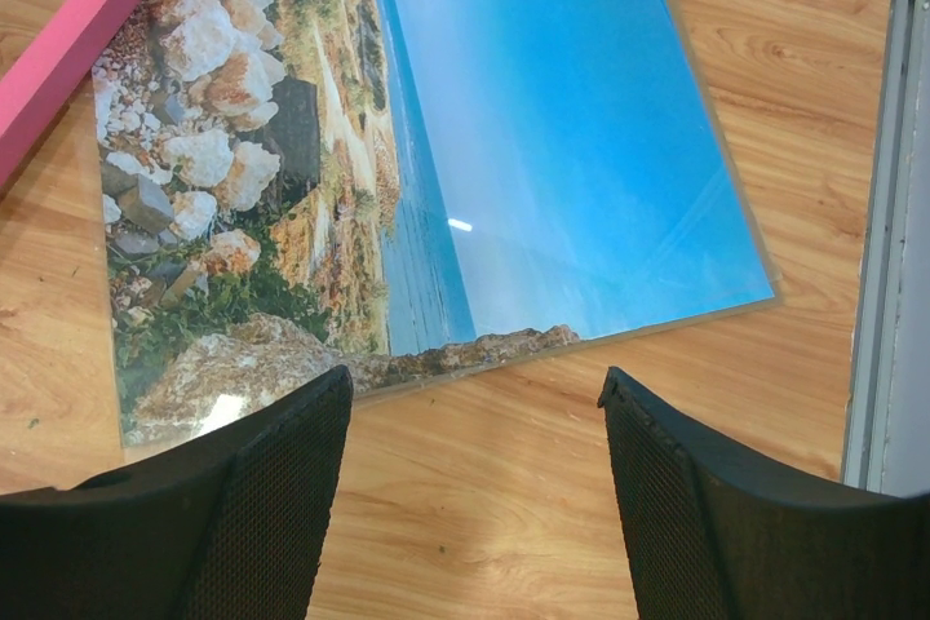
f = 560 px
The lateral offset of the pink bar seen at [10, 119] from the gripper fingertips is 0.276 m left.
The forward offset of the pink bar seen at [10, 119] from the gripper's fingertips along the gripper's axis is 0.205 m.
